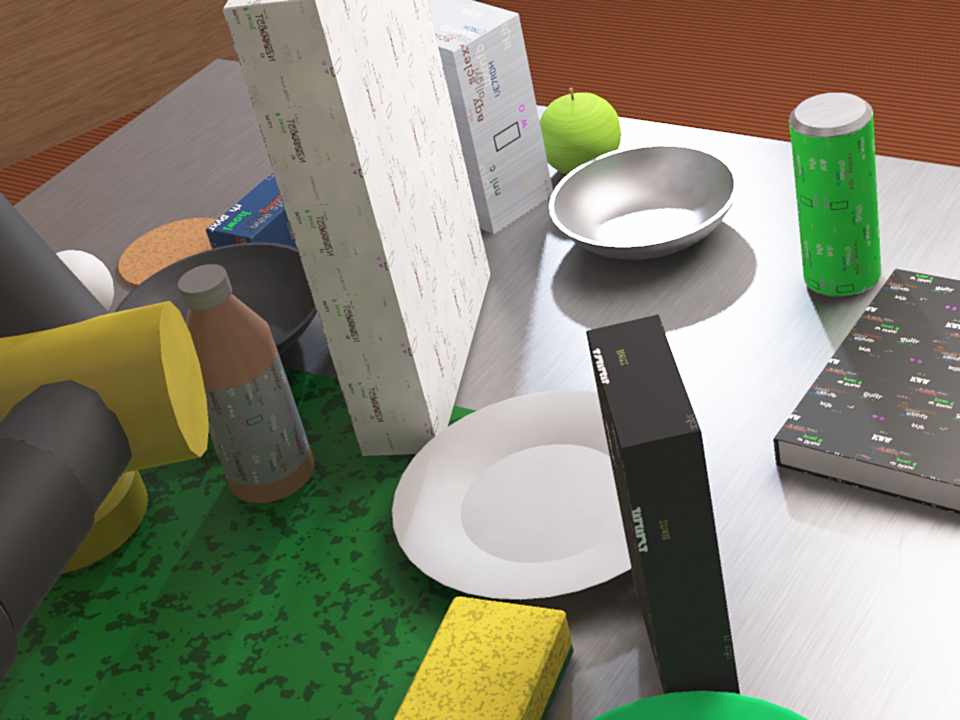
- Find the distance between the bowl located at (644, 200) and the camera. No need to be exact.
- About 124 centimeters
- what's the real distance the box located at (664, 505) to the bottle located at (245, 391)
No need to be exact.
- About 33 centimeters
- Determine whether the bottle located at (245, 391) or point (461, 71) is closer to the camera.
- The bottle located at (245, 391)
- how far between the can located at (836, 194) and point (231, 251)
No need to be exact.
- About 47 centimeters
